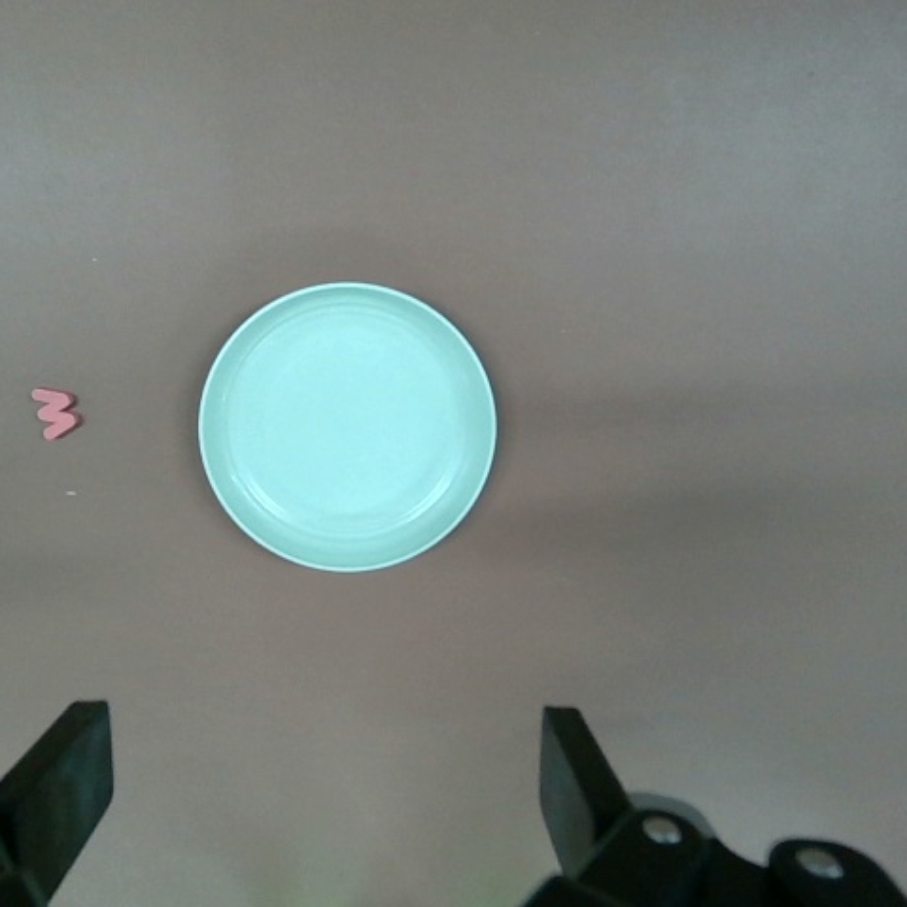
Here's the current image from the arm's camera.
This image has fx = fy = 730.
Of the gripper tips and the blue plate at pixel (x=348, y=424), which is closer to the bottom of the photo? the gripper tips
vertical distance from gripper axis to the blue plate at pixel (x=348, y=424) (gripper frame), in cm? up: 4.2 cm
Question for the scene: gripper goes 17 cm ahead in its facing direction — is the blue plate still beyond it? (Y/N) Y
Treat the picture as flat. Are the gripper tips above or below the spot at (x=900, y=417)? below
